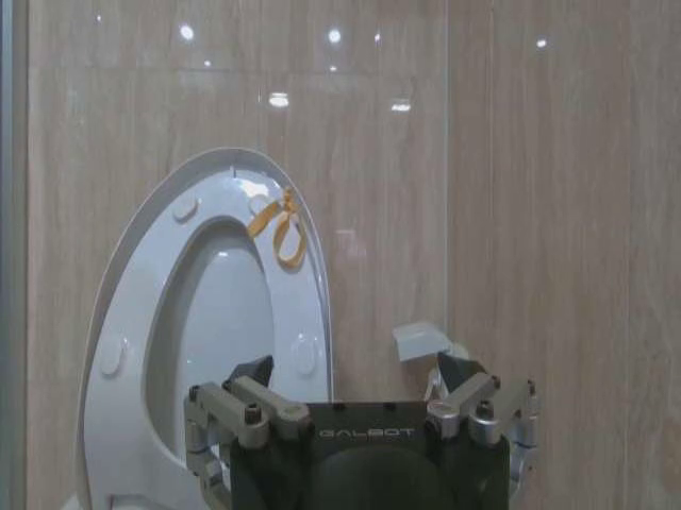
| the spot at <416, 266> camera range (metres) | 0.856 |
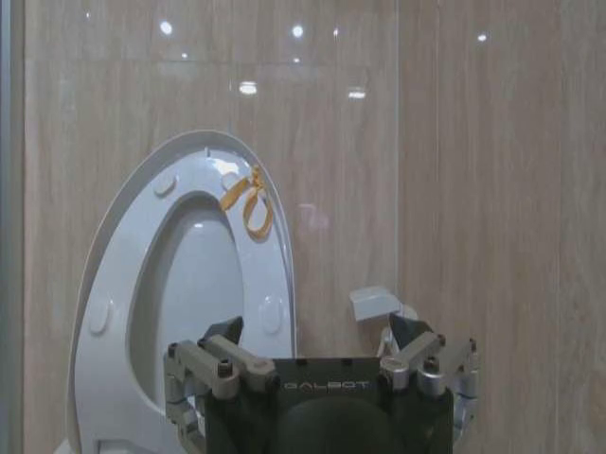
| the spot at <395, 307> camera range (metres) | 0.720 |
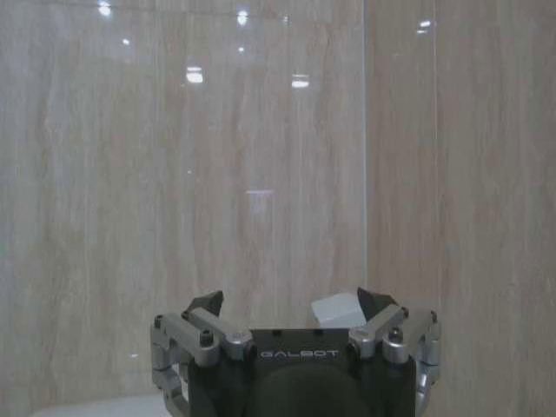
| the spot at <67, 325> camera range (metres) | 0.575 |
